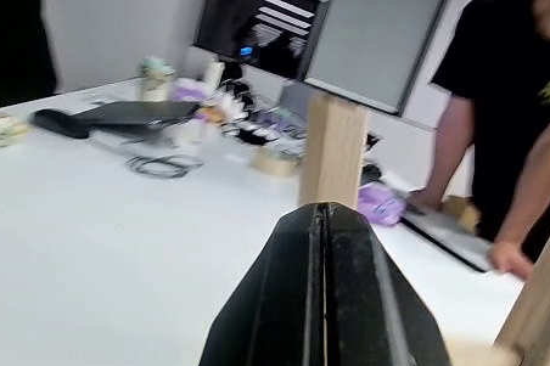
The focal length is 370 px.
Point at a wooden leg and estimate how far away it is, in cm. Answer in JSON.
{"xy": [332, 159], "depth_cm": 14.5}
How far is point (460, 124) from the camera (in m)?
1.041
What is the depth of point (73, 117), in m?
0.700
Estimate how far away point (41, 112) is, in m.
0.679
